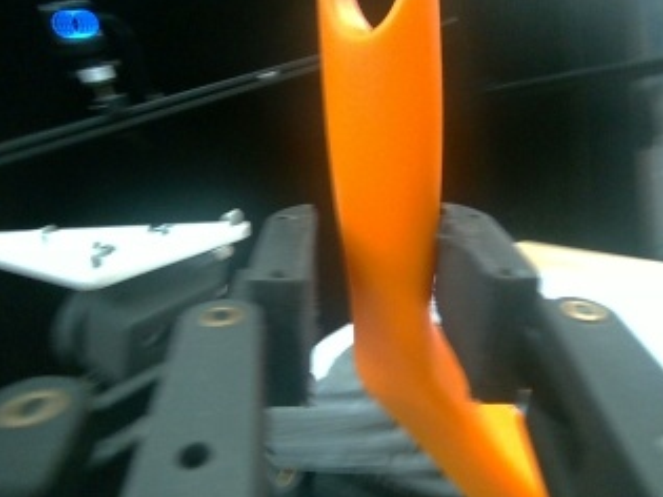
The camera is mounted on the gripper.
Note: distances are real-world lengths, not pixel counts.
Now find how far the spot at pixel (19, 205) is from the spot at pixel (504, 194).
111.1 cm
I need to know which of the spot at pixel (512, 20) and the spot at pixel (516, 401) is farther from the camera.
the spot at pixel (512, 20)
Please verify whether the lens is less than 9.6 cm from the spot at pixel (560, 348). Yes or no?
yes
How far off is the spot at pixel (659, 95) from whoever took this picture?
138.2 cm
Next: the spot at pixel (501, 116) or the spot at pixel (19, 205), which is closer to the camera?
the spot at pixel (19, 205)
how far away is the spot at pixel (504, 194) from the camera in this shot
124.5 cm
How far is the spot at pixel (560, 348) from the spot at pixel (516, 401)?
1.9 cm
